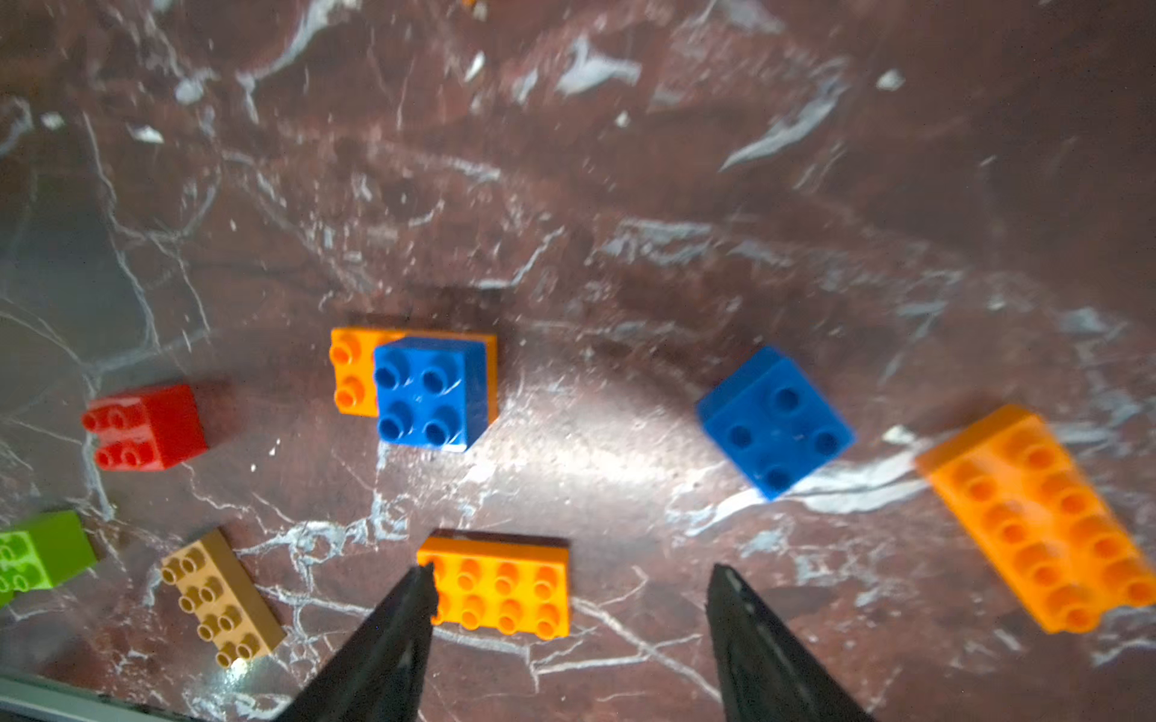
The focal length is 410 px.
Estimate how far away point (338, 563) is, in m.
0.195
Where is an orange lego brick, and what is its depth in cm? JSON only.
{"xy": [503, 585], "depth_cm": 16.5}
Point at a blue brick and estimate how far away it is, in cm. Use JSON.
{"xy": [772, 422], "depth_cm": 12.1}
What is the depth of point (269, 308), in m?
0.172
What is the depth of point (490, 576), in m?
0.167
